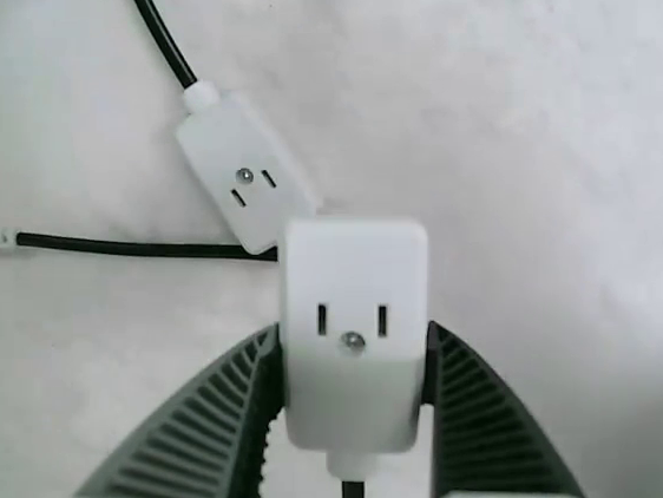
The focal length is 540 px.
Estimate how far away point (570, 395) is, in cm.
21.7
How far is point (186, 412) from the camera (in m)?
0.097
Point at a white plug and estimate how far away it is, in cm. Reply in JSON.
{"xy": [354, 272], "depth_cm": 11.0}
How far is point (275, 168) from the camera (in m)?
0.168
